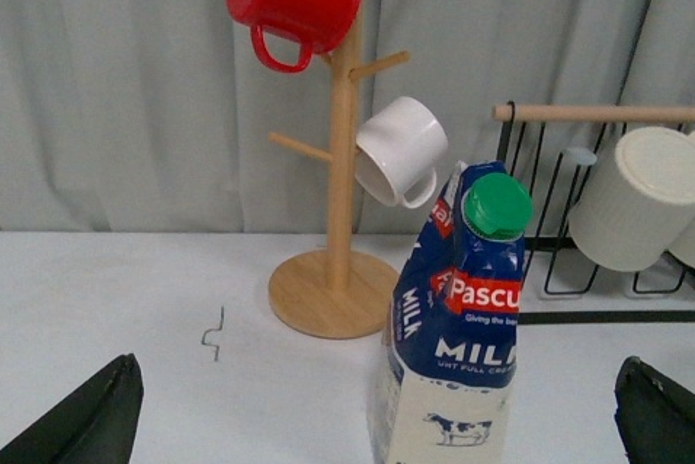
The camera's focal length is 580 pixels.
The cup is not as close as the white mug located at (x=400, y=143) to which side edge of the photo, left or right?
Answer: left
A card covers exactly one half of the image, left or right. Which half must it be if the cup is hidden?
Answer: right
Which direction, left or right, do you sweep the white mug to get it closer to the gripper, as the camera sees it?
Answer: left
